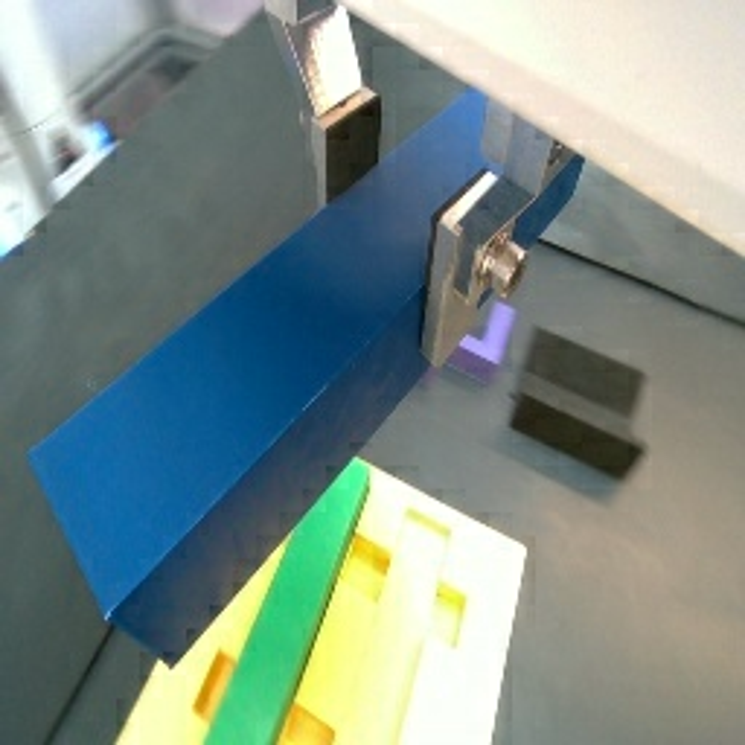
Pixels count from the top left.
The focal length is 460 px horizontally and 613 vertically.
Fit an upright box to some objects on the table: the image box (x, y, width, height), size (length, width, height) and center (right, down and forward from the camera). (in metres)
black block: [509, 329, 134, 148]; [0.118, 0.090, 0.048]; [0.214, 0.020, 0.476] m

